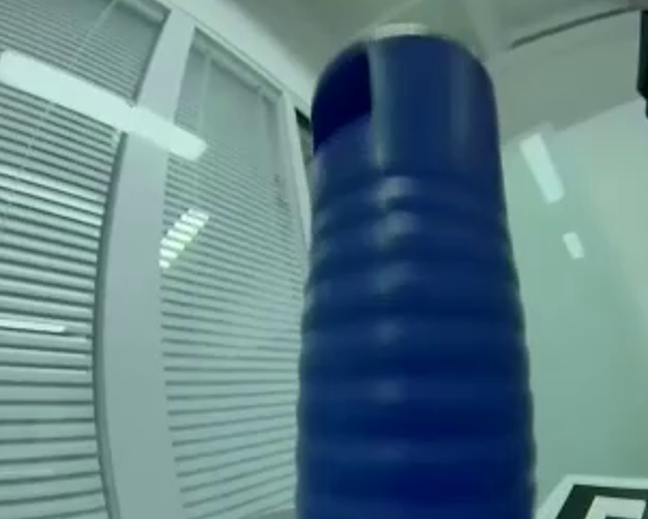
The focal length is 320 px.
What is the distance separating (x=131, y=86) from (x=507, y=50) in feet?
9.974

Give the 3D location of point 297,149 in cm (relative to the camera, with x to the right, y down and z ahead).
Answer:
(-10.0, -40.0, 119.9)

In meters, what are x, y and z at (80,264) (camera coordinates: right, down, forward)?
(-0.392, -0.009, 0.481)

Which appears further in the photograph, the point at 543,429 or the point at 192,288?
the point at 543,429

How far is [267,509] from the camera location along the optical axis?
1.586ft

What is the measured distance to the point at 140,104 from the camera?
0.725 meters

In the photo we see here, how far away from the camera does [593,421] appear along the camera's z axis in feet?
3.536

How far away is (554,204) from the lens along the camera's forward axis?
5.089 ft

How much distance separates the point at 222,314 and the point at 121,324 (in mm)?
207

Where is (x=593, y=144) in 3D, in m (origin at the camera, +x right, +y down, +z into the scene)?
(1.515, -0.767, 1.539)

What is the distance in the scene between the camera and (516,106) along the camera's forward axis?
2.318 meters

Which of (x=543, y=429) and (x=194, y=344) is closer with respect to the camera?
(x=194, y=344)

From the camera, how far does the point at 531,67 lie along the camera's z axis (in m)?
2.336

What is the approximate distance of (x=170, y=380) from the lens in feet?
1.644

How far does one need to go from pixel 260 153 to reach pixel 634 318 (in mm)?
1781

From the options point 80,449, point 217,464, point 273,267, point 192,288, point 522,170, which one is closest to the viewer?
point 80,449

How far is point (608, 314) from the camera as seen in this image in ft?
4.010

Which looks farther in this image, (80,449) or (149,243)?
(149,243)

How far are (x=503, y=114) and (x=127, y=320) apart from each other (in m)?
2.841

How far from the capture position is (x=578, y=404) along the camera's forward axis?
1148 mm

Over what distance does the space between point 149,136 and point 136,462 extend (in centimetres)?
65.4

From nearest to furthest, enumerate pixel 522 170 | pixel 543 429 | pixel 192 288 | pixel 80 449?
pixel 80 449, pixel 192 288, pixel 543 429, pixel 522 170

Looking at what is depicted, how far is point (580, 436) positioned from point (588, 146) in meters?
1.631
